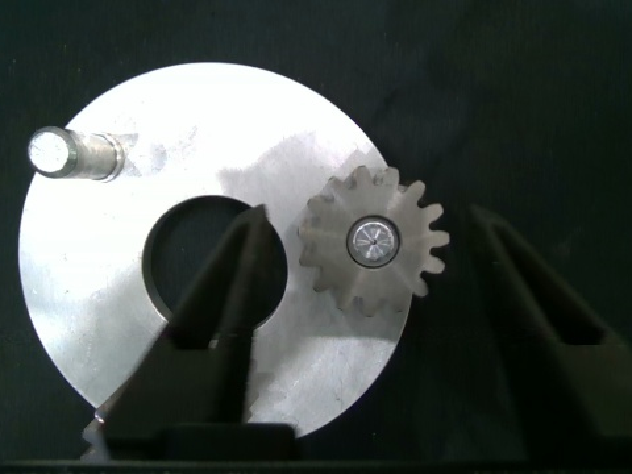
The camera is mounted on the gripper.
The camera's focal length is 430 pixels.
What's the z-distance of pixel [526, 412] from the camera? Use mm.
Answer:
Around 85 millimetres.
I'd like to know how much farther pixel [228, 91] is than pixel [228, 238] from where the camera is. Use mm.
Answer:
Around 35 millimetres.
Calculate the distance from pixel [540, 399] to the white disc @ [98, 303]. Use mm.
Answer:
Around 142 millimetres.
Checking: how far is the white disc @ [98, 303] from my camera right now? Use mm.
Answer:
Around 154 millimetres.
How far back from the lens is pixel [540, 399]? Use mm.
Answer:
Around 78 millimetres.
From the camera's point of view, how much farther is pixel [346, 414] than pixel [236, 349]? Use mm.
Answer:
Around 80 millimetres.
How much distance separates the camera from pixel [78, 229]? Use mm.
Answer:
Around 151 millimetres.
